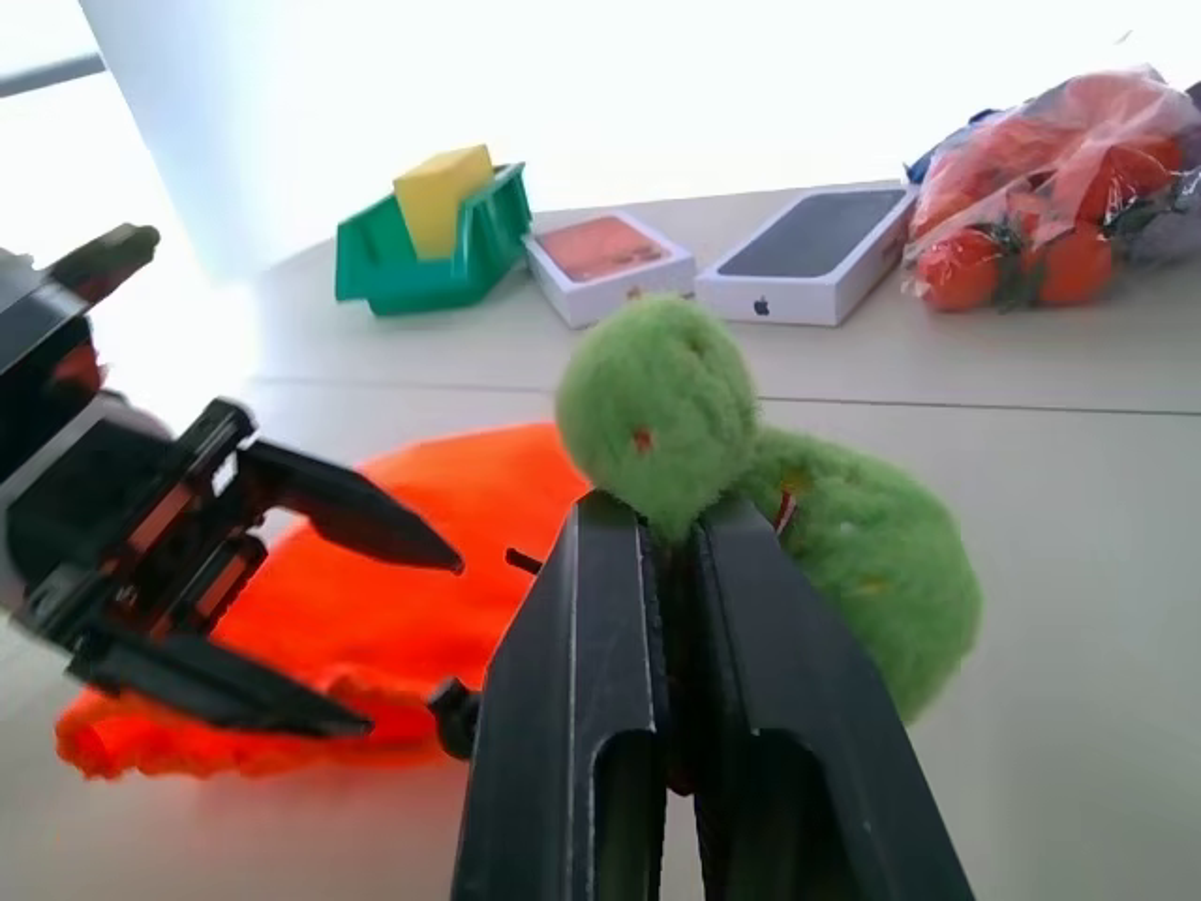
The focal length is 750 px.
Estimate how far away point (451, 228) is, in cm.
58.3
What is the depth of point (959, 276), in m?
0.384
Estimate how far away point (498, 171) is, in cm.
66.3
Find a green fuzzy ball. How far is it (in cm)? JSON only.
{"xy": [723, 442], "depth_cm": 8.5}
